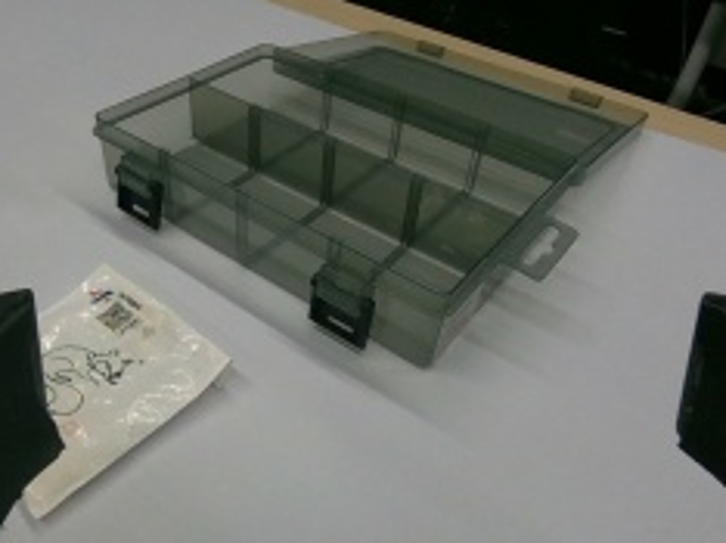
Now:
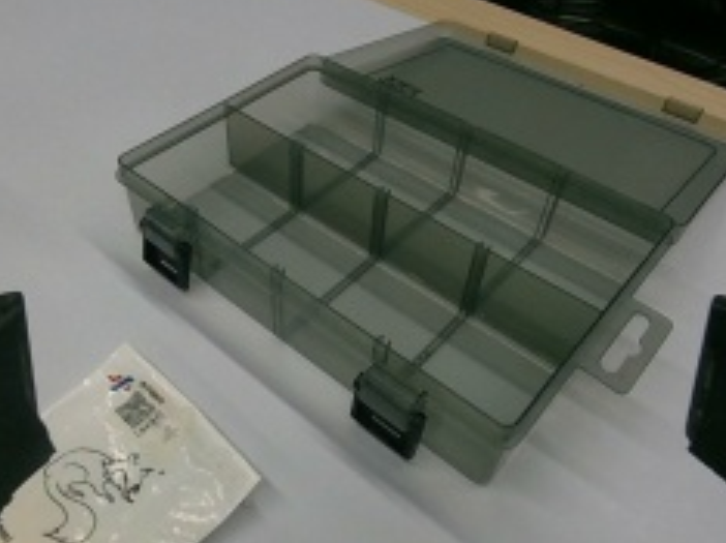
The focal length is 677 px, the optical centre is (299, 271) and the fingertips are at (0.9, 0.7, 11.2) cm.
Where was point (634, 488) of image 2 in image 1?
[554, 368]
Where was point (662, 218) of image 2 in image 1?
[566, 157]
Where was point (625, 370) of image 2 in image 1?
[540, 263]
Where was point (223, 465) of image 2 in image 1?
[197, 354]
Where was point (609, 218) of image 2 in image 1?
[524, 166]
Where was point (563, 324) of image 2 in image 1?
[487, 237]
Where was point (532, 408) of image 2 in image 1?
[464, 281]
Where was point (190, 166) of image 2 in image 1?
[160, 132]
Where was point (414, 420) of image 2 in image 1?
[364, 304]
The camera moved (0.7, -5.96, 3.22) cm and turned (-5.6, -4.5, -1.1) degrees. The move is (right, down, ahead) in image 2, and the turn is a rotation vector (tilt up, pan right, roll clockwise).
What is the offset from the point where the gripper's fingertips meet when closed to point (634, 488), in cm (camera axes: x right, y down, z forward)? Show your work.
Match in image 1: (554, 368)
Lens distortion: small
Without the rotation = (554, 368) rotated by (5.6, 4.5, 1.1) degrees = (613, 309)
Disparity in y = 309 - 488 = -179 px
Pixels from centre = 309 - 271 = 38 px
Depth = (focal length · move down - pixels from centre · move ahead) / disparity = (677 · (-5.96) - 38 · 3.22) / (-179) = (-4034.92 - 122.36) / (-179) = -4157.28 / (-179) = 23.2 cm
Right of the camera = (x - centre x) · depth / focal length = (634 - 299) · 23.2 / 677 = 11.5 cm
Down from the camera = (y - centre y) · depth / focal length = (488 - 271) · 23.2 / 677 = 7.4 cm
Offset = (right, down, depth) - fingertips = (11.5, 7.4, 23.2) - (0.9, 0.7, 11.2) = (10.6, 6.7, 12.0) cm
Is that point where the fingertips would close? no
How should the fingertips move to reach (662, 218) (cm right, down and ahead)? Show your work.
Match in image 1: (566, 157)
Lens distortion: small
Without the rotation = (566, 157) rotated by (5.6, 4.5, 1.1) degrees = (639, 88)
Disparity in y = 88 - 218 = -130 px
Pixels from centre = 88 - 271 = -183 px
Depth = (focal length · move down - pixels from centre · move ahead) / disparity = (677 · (-5.96) - (-183) · 3.22) / (-130) = (-4034.92 - (-589.26)) / (-130) = -3445.66 / (-130) = 26.5 cm
Right of the camera = (x - centre x) · depth / focal length = (662 - 299) · 26.5 / 677 = 14.2 cm
Down from the camera = (y - centre y) · depth / focal length = (218 - 271) · 26.5 / 677 = -2.1 cm
Offset = (right, down, depth) - fingertips = (14.2, -2.1, 26.5) - (0.9, 0.7, 11.2) = (13.3, -2.8, 15.3) cm
Is that point where the fingertips would close? no
